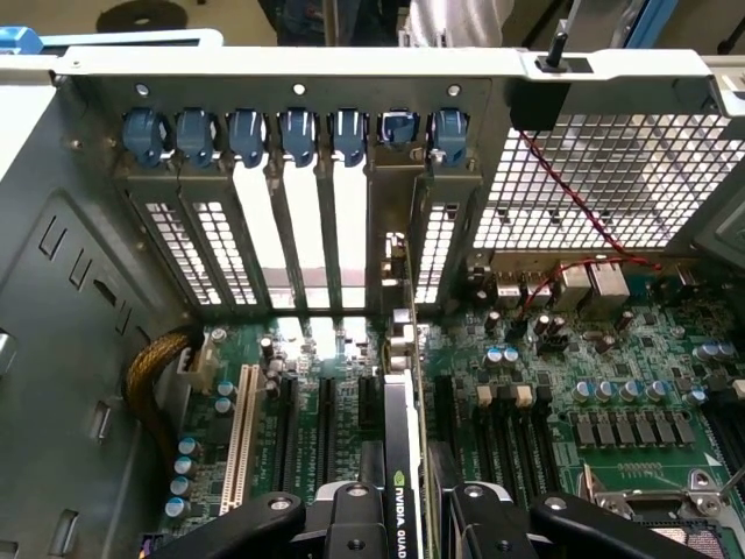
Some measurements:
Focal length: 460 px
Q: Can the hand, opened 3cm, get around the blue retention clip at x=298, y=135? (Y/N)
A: Y.
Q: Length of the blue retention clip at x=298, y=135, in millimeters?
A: 22
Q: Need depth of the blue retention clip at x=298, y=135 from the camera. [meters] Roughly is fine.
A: 0.18
